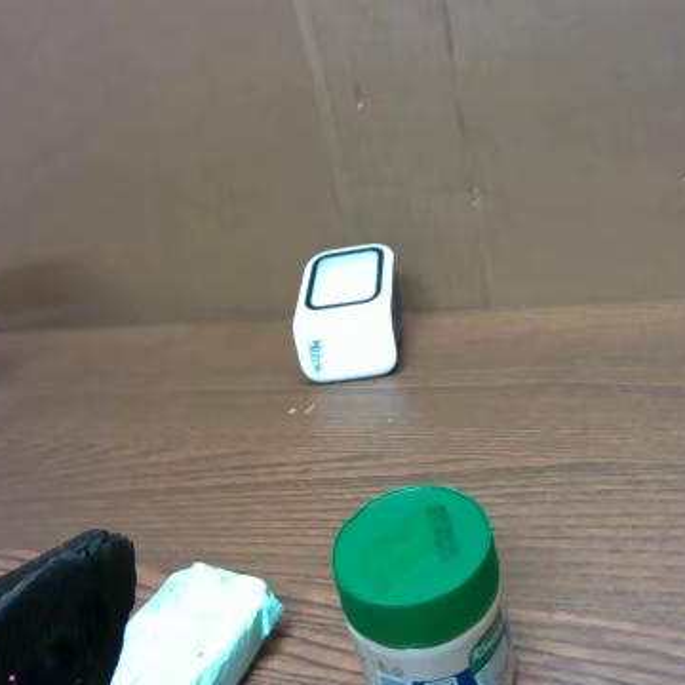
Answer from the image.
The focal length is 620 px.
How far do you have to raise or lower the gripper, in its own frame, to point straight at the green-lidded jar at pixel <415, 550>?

Go 104 mm down.

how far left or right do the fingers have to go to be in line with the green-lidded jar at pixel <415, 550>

6 mm to the left, more or less.

